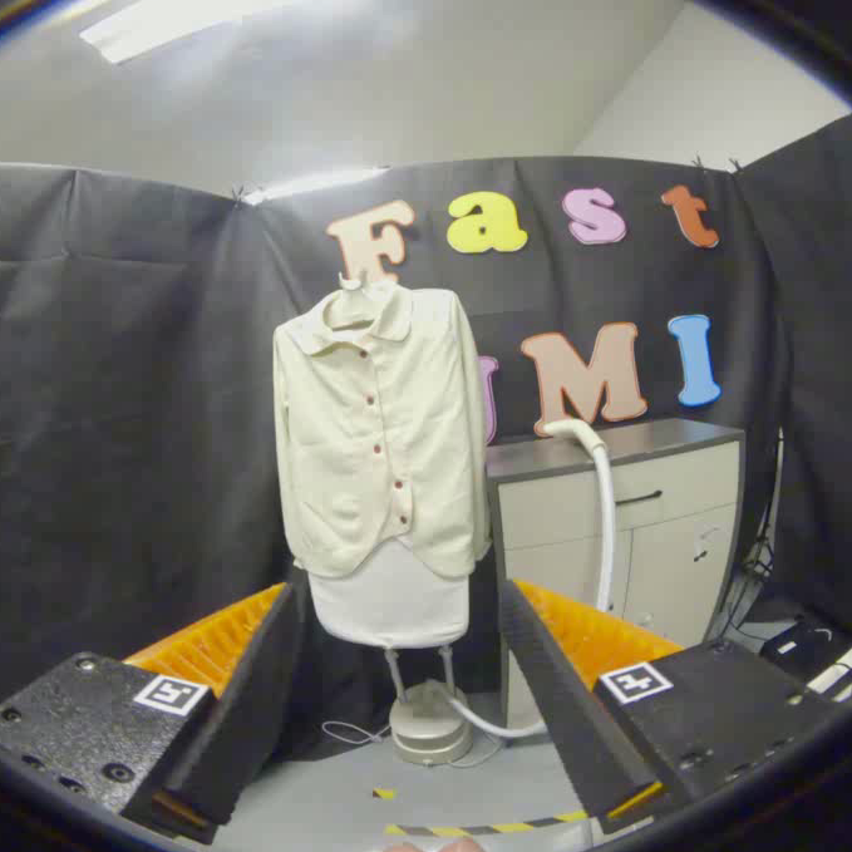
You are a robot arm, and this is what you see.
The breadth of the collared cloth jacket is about 42 cm.
